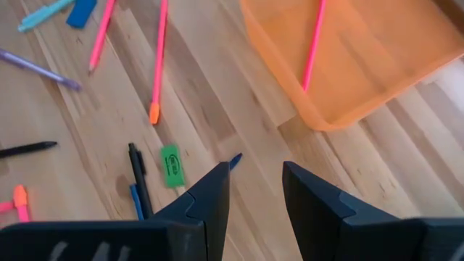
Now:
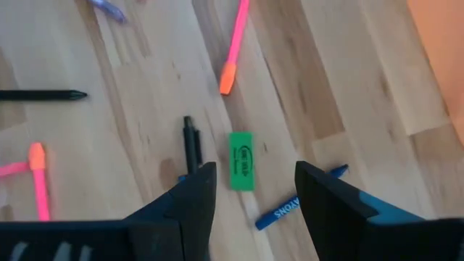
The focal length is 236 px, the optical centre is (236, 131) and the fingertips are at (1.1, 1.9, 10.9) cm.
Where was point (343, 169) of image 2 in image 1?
[239, 156]
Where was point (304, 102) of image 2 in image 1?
[207, 118]
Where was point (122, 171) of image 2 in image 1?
[88, 191]
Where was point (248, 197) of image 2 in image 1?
[181, 190]
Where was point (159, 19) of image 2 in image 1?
[104, 84]
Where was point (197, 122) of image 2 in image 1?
[138, 145]
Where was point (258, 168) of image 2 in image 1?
[184, 168]
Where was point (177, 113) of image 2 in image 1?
[123, 142]
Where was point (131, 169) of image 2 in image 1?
[95, 188]
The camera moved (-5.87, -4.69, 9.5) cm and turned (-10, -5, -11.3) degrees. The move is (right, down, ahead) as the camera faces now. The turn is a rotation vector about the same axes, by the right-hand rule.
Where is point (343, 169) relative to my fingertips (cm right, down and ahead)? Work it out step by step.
Same point in image 1: (239, 156)
Lens distortion: small
Without the rotation = (239, 156) rotated by (10, 5, 11.3) degrees = (259, 117)
Parallax in x = 259 - 343 = -84 px
Pixels from centre = 259 - 236 = 23 px
Depth = (focal length * move right - pixels from centre * move ahead) / parallax = (236 * (-5.87) - 23 * 9.5) / (-84) = (-1385.32 - 218.5) / (-84) = -1603.82 / (-84) = 19.1 cm
Right of the camera = (x - centre x) * depth / focal length = (343 - 236) * 19.1 / 236 = 8.7 cm
Down from the camera = (y - centre y) * depth / focal length = (169 - 131) * 19.1 / 236 = 3.1 cm
From the fingertips = (right, down, depth) - fingertips = (8.7, 3.1, 19.1) - (1.1, 1.9, 10.9) = (7.6, 1.2, 8.2) cm
Would closing now pinch that exact spot? no
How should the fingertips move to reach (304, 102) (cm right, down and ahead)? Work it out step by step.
Same point in image 1: (207, 118)
Lens distortion: small
Without the rotation = (207, 118) rotated by (10, 5, 11.3) degrees = (234, 73)
Parallax in x = 234 - 304 = -70 px
Pixels from centre = 234 - 236 = -2 px
Depth = (focal length * move right - pixels from centre * move ahead) / parallax = (236 * (-5.87) - (-2) * 9.5) / (-70) = (-1385.32 - (-19)) / (-70) = -1366.32 / (-70) = 19.5 cm
Right of the camera = (x - centre x) * depth / focal length = (304 - 236) * 19.5 / 236 = 5.6 cm
Down from the camera = (y - centre y) * depth / focal length = (102 - 131) * 19.5 / 236 = -2.4 cm
From the fingertips = (right, down, depth) - fingertips = (5.6, -2.4, 19.5) - (1.1, 1.9, 10.9) = (4.5, -4.3, 8.6) cm
Would closing now pinch that exact spot? no
